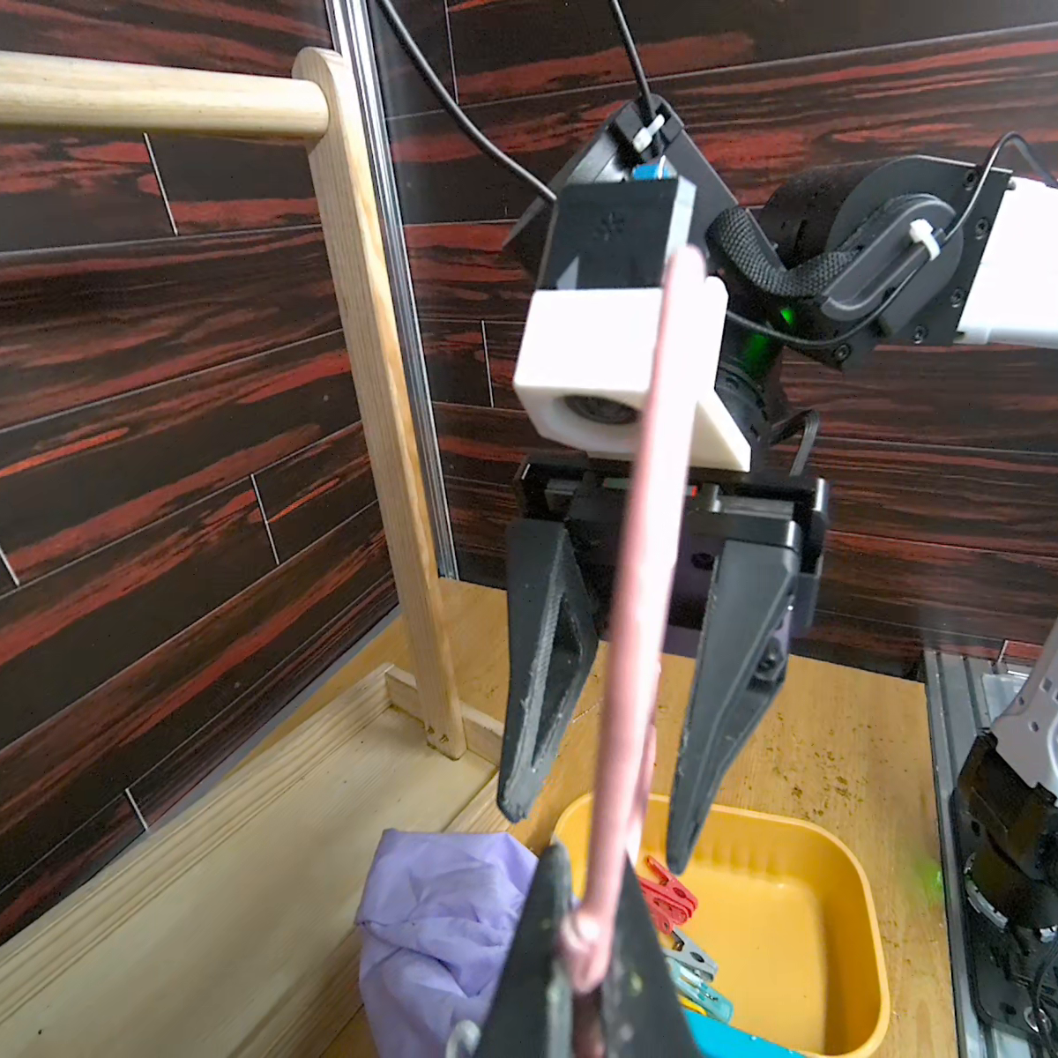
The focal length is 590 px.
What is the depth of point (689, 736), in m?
0.174
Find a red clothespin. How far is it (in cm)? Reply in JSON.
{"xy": [671, 901], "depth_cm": 48.8}
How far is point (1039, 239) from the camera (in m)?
0.221
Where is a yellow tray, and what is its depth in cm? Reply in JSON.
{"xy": [783, 923], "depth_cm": 47.7}
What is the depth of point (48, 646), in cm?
49.8
